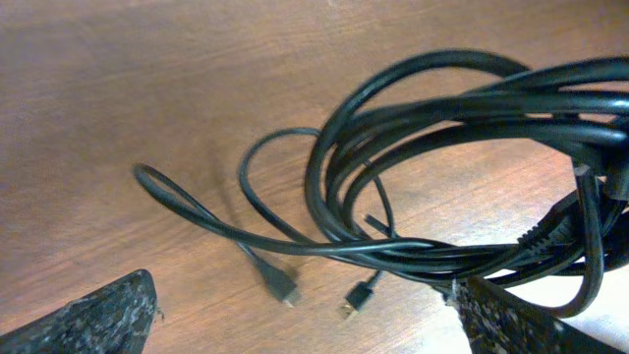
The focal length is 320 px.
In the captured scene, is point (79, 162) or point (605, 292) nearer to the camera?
point (79, 162)

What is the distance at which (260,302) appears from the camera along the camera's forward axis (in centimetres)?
29.1

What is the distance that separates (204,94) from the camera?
34.3 centimetres

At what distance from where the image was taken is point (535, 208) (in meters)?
0.378

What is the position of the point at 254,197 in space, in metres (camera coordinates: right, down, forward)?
(-0.060, 0.019, 0.314)

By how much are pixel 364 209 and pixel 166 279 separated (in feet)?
0.655

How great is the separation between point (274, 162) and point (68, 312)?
0.894 ft

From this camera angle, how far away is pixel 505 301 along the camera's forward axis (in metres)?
0.078

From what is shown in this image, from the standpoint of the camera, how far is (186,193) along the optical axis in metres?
0.306

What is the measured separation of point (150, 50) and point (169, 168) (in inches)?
5.54

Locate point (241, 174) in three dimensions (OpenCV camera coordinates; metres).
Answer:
(-0.074, -0.003, 0.320)

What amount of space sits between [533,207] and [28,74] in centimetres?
56.7

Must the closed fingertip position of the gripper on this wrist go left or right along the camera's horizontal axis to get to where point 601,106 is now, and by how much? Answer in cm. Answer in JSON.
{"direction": "right", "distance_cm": 7.6}

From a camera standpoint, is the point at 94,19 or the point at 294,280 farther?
the point at 94,19

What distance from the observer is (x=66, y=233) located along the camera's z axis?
278 millimetres

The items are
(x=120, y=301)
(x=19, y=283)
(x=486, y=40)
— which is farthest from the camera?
(x=486, y=40)

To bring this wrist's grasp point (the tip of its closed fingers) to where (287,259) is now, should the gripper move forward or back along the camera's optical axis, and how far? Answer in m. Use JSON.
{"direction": "forward", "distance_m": 0.212}

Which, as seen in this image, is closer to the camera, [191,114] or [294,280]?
[294,280]

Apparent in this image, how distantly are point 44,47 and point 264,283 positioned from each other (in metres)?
0.331

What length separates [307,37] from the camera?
39.2 centimetres

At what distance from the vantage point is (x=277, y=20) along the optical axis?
39.2 cm

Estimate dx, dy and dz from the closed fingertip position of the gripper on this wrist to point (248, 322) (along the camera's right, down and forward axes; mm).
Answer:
(-59, 95, 188)

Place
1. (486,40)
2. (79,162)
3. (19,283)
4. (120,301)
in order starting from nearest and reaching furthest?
(120,301), (19,283), (79,162), (486,40)

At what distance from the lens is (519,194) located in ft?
1.246

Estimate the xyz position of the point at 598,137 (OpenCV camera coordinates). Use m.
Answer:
(0.075, -0.011, 0.083)

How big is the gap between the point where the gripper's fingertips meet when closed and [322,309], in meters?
0.223

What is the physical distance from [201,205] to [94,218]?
93 millimetres
